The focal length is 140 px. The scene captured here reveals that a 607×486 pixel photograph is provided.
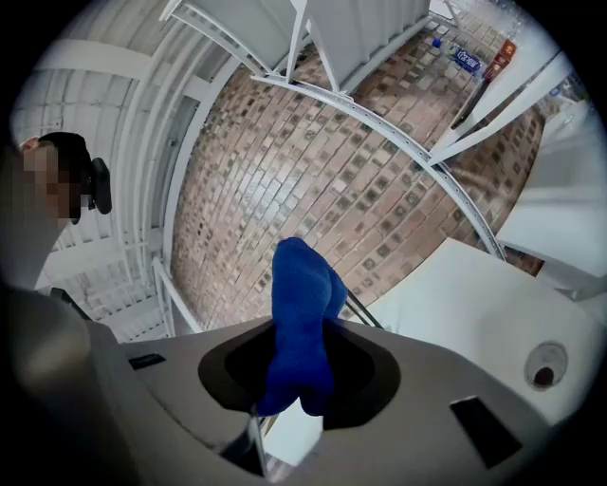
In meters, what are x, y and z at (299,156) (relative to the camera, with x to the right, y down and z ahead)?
(-0.017, -0.394, 0.589)

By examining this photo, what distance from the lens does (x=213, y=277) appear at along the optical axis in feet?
3.524

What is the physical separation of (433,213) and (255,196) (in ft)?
2.699

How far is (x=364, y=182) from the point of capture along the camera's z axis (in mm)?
509

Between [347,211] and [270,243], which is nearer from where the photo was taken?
[347,211]

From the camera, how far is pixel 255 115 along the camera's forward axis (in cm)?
63.1

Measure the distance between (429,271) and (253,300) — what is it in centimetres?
97.5

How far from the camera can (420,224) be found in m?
0.454

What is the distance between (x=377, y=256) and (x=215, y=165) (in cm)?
111.1

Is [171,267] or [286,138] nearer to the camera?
[286,138]

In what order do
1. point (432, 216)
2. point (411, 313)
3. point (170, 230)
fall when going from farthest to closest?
1. point (170, 230)
2. point (432, 216)
3. point (411, 313)

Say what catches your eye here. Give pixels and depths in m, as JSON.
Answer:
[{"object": "blue cloth", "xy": [302, 305], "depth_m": 0.086}]

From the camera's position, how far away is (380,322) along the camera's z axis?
441 millimetres

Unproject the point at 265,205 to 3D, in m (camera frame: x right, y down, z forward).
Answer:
(-0.197, -0.195, 0.715)

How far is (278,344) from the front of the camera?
7.5 centimetres

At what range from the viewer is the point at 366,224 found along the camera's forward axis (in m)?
0.540

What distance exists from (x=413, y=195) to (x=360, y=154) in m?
0.258

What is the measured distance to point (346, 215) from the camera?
565 millimetres
